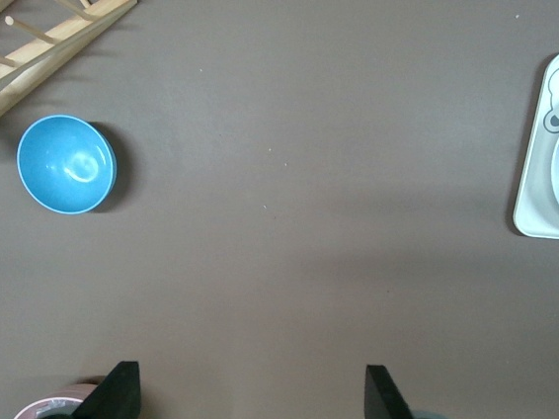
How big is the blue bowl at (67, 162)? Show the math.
Physical size ≈ 13.3 cm
Opposite edges: (33, 197), (98, 131)
Apparent size = √((98 - 33)² + (197 - 131)²) = 93 px
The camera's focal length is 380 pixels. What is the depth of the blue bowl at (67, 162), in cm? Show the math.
Distance from the camera = focal length · physical size / apparent size = 380 · 13.3 / 93 = 54.3 cm
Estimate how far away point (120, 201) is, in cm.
59.0
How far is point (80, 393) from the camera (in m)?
0.591
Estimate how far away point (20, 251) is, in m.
0.608
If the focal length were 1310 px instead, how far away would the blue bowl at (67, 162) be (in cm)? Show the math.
Distance from the camera = focal length · physical size / apparent size = 1310 · 13.3 / 93 = 187.3 cm
